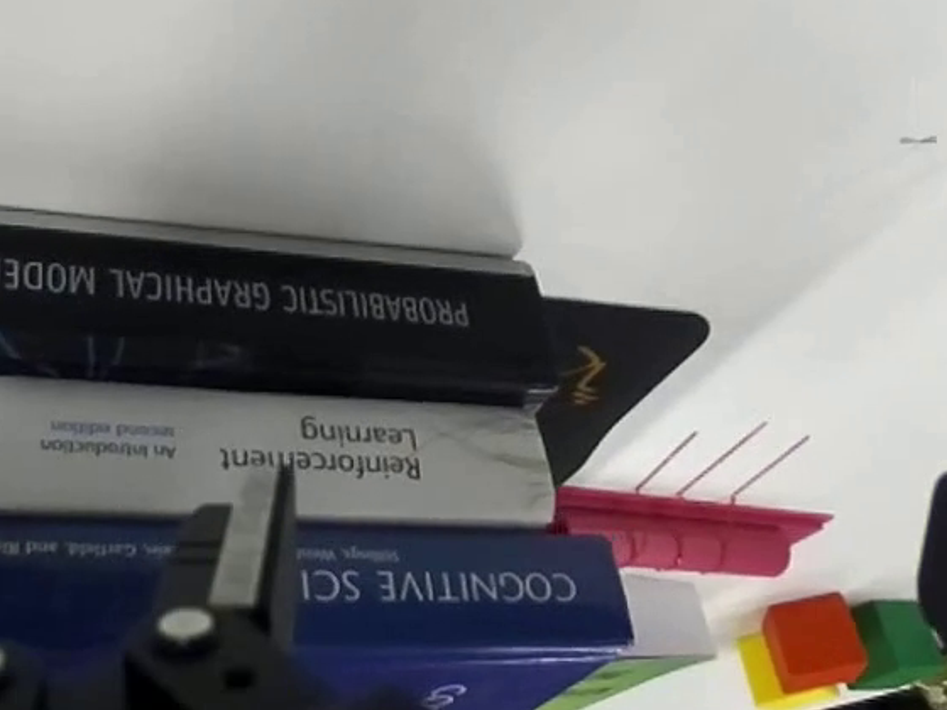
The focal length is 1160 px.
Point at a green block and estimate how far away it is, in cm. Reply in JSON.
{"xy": [888, 621], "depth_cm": 80.5}
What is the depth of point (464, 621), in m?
0.317
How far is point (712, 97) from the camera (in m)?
0.324
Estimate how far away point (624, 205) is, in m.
0.362
